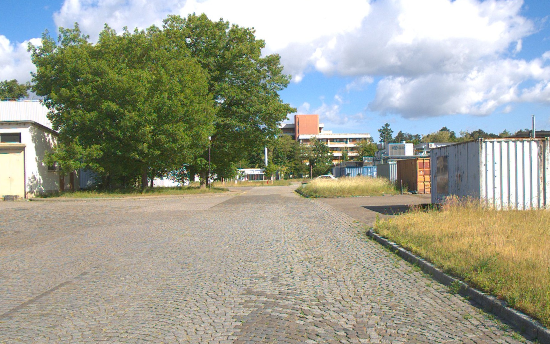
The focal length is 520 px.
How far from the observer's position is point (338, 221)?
737 inches

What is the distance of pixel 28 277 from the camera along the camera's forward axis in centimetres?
881

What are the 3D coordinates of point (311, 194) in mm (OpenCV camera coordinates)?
(2851, 1675, 40444)

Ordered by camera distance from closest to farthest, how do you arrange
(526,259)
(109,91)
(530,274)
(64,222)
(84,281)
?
(530,274)
(526,259)
(84,281)
(64,222)
(109,91)

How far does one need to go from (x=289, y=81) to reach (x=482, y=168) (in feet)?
128

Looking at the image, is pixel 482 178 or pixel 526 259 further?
pixel 482 178

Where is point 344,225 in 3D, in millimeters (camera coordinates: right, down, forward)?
(2282, 1687, 17027)

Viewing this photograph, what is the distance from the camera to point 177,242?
41.7 feet

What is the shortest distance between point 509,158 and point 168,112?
27.1 meters

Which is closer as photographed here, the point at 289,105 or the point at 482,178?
the point at 482,178

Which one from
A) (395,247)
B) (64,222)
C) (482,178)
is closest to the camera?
(395,247)

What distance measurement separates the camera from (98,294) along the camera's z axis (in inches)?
279

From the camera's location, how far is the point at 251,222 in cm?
1751

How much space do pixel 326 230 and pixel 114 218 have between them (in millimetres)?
9530

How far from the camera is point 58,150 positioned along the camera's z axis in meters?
44.5

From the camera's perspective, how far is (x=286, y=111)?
52441 millimetres

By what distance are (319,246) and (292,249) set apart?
1067 mm

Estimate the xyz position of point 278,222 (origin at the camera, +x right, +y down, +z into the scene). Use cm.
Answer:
(12, 164, 1765)

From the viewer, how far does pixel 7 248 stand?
41.4 ft

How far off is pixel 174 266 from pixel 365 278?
11.1 feet

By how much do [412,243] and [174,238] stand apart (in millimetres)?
6182

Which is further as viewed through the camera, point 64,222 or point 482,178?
point 64,222

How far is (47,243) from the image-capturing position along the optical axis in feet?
43.8
